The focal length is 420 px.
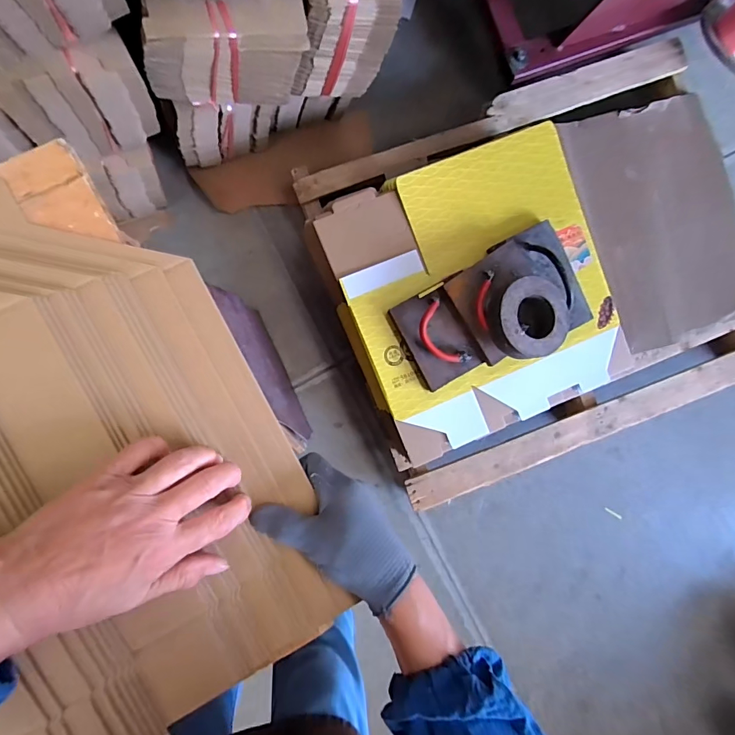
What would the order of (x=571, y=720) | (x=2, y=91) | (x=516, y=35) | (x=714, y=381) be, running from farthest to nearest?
(x=571, y=720), (x=714, y=381), (x=516, y=35), (x=2, y=91)

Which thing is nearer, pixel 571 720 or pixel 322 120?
pixel 322 120

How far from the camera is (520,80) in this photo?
1.01m

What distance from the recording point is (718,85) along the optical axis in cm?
106.0

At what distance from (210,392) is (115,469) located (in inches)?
3.33

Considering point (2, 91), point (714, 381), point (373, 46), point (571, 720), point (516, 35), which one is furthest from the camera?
point (571, 720)

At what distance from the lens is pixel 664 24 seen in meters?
1.06

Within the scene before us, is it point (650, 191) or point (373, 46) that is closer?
point (373, 46)

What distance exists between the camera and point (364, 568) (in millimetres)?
313

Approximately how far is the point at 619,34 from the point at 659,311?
2.280ft

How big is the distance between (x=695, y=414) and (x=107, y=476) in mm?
1462

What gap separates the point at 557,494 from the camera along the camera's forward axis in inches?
47.45

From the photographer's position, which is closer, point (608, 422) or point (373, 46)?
point (373, 46)

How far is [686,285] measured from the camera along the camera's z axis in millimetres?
1053

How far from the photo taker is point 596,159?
3.461 ft

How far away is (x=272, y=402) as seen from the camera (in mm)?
890

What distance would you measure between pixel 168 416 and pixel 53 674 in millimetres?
181

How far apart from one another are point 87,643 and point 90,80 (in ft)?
2.51

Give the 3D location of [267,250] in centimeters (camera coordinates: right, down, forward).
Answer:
(-25.9, -30.1, 107.1)

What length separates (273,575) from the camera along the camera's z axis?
0.33m

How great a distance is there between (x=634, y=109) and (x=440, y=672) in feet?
4.17

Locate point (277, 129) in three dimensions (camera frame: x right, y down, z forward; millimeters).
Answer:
(-223, -590, 1029)

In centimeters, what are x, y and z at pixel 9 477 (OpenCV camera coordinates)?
(-24.1, 7.4, 28.0)
